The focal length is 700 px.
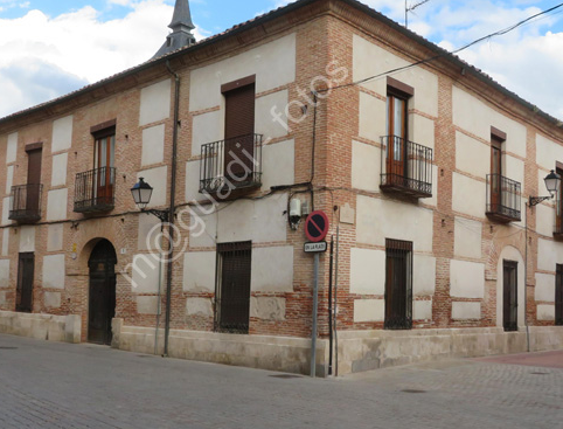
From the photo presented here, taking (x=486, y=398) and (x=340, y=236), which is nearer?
(x=486, y=398)

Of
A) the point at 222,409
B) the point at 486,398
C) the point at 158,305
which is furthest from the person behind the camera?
the point at 158,305

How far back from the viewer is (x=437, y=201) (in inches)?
573

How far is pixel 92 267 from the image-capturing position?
17131 millimetres

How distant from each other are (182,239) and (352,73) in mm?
4821

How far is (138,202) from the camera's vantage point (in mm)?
14655

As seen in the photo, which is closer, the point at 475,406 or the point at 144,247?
the point at 475,406

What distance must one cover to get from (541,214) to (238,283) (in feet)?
32.0

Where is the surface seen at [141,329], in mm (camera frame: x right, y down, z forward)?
(-2993, 2451, 14991)

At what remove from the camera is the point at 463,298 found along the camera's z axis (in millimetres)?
15349

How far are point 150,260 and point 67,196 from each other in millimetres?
4053

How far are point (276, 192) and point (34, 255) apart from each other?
9130mm

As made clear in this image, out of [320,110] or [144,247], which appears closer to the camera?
[320,110]

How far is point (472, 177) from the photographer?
1598cm

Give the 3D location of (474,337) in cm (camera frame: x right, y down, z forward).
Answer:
(416, 264, 1561)

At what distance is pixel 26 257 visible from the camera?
19067mm

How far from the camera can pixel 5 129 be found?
807 inches

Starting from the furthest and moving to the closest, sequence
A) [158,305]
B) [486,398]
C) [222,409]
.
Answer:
[158,305] → [486,398] → [222,409]

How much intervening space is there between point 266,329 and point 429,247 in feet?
12.8

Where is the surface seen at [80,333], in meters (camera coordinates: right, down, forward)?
(-4.90, 2.90, 16.92)

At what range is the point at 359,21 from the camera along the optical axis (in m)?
12.7

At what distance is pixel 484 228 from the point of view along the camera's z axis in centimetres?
1637

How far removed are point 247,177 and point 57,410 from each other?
20.8 ft
